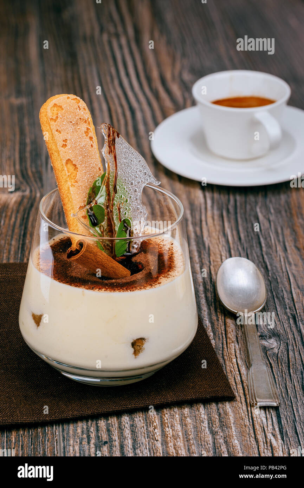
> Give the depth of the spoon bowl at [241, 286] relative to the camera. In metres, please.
0.438 metres.
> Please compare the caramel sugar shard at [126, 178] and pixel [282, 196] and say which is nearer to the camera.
The caramel sugar shard at [126, 178].
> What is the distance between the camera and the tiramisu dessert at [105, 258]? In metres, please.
0.342 metres.
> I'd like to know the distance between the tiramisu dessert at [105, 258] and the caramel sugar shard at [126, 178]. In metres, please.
0.045 metres.
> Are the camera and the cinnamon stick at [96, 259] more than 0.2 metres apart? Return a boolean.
True
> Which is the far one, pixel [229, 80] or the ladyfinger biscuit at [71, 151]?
Pixel [229, 80].
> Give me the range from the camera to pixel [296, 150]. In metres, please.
0.602 metres.
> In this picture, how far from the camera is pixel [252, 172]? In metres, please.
0.575 metres.
